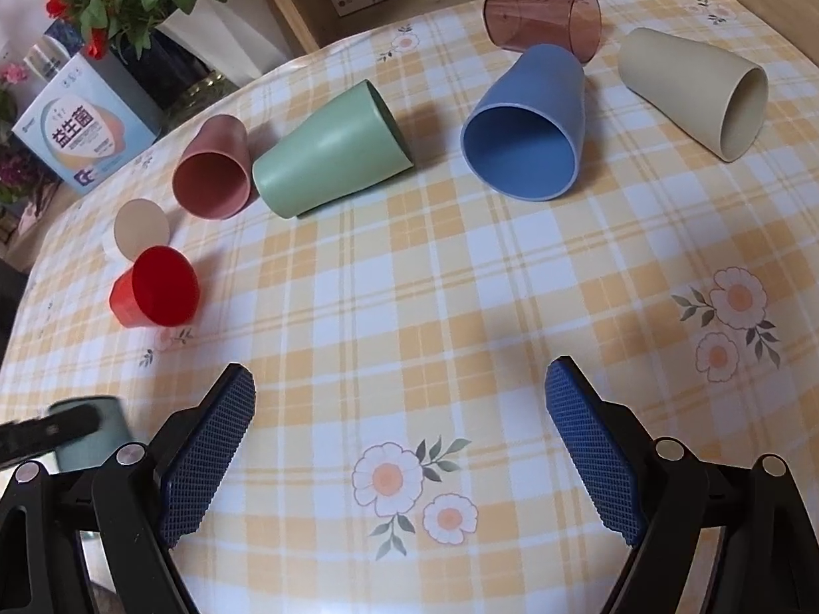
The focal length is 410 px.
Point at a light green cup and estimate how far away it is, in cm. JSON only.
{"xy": [349, 145], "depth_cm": 25.9}
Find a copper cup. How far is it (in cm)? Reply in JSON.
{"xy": [522, 16], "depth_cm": 29.5}
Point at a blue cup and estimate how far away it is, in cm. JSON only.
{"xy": [522, 137], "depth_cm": 25.4}
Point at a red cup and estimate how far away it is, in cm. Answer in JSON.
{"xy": [157, 292], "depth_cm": 28.1}
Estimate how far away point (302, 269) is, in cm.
28.6
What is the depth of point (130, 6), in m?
0.334
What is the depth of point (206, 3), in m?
0.374
